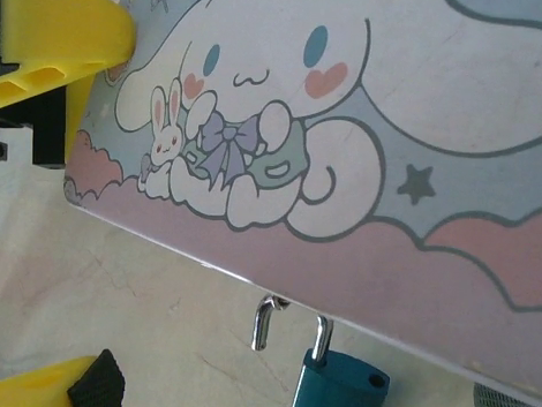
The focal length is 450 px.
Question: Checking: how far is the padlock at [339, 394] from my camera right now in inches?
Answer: 5.0

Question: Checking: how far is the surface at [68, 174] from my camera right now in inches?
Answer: 6.3

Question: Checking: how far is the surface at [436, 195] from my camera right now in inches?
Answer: 2.6

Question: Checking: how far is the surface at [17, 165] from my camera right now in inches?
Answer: 18.4

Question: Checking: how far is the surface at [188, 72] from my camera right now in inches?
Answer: 4.7

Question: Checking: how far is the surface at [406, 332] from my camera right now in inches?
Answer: 2.5

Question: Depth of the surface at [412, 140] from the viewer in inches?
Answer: 2.7

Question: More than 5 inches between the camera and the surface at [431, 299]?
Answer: Nope.

